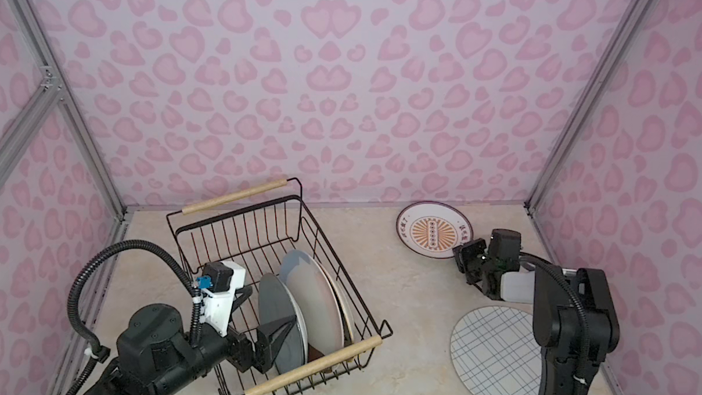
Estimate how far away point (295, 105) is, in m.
1.031
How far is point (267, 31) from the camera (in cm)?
90.7
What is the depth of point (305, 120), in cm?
106.3
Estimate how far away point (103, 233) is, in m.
1.213
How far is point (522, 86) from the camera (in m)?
0.992
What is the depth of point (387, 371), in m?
0.923
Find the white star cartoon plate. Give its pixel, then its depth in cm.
(342, 308), 78.5 cm
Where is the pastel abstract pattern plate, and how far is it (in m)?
(325, 326), 0.841 m
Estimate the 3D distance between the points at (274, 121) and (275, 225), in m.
0.254
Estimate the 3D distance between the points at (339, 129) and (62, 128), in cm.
65.1
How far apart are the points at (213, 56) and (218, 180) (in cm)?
35.0
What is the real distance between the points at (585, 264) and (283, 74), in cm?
85.5
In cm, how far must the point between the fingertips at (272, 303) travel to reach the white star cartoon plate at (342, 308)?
18.2
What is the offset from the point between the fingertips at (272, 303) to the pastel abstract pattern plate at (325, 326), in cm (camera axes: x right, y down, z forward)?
8.9, 7.2, 19.2
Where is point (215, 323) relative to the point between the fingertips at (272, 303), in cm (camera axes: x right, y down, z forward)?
-6.7, 1.4, -8.5
